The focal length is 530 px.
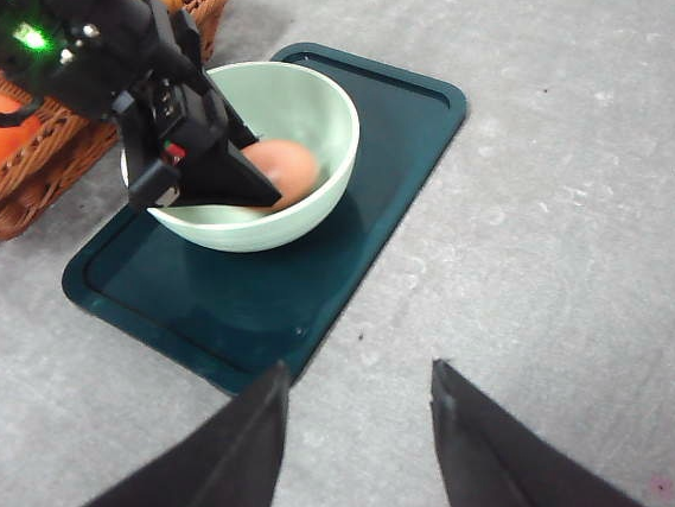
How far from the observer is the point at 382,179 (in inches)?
14.02

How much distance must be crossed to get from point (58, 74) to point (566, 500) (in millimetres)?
242

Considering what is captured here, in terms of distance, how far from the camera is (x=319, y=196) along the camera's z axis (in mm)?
278

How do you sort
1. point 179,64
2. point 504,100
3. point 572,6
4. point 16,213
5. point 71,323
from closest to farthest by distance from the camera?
point 179,64
point 71,323
point 16,213
point 504,100
point 572,6

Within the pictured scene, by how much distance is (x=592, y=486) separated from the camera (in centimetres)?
7.3

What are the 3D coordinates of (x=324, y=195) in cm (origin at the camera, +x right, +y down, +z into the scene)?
(-0.7, -3.0, 28.1)

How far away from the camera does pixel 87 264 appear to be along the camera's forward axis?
33.9cm

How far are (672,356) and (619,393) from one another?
0.037 metres

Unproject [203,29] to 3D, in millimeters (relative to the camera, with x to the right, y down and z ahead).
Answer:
(-101, -170, 412)

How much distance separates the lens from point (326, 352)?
11.64 inches

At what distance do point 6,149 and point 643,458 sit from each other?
1.264 ft

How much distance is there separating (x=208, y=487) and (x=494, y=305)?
250 mm

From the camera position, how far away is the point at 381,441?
0.267m

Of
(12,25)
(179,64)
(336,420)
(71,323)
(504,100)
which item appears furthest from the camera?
(504,100)

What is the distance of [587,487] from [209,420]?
6.2 cm

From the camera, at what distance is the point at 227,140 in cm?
26.2

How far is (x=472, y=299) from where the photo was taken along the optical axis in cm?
30.5

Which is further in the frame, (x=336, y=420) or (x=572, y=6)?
(x=572, y=6)

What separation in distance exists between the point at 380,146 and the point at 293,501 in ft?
0.756

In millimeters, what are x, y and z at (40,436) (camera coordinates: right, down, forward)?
(-153, 94, 285)

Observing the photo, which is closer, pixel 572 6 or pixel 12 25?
pixel 12 25

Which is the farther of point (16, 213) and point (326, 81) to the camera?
point (16, 213)

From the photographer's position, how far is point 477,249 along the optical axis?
32.3 cm
